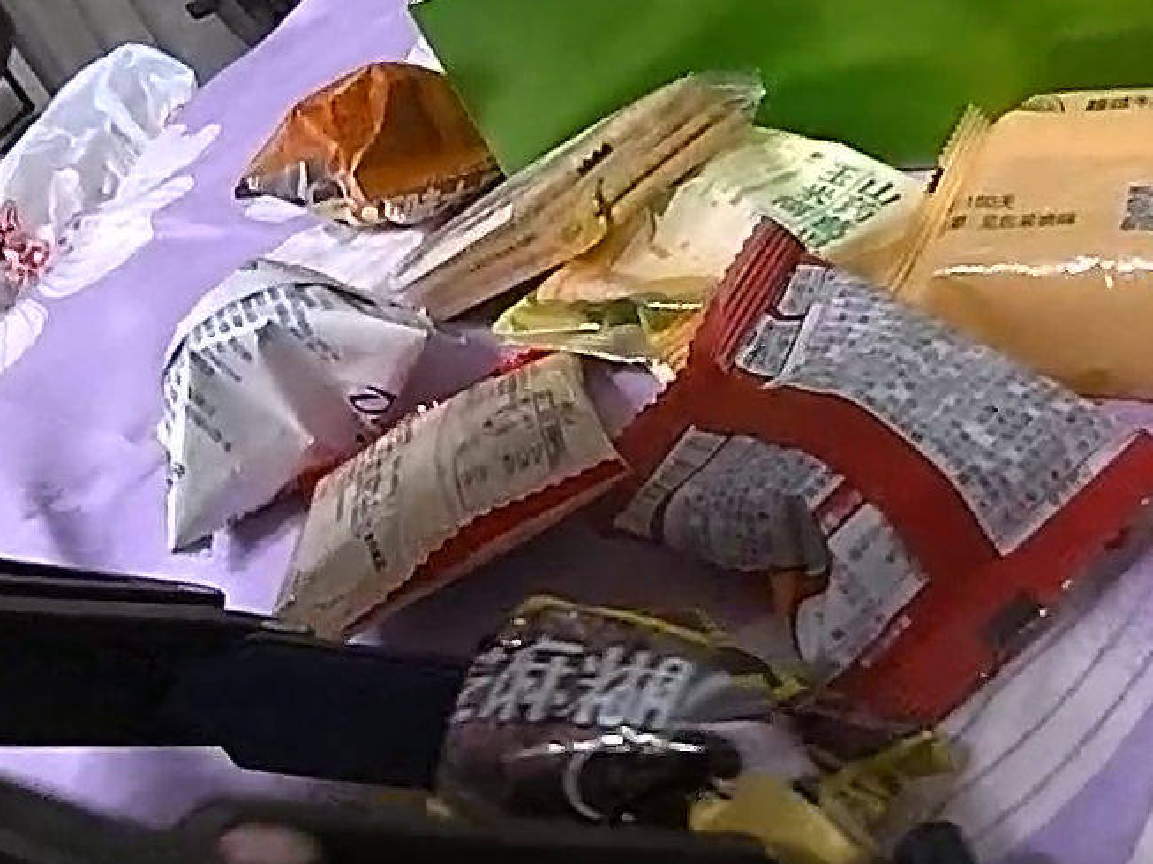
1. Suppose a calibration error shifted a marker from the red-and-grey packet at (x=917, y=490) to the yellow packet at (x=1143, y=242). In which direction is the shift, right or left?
right
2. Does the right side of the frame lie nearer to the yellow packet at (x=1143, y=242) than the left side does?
yes
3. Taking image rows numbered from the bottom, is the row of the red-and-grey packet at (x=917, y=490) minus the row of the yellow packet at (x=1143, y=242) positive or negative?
negative
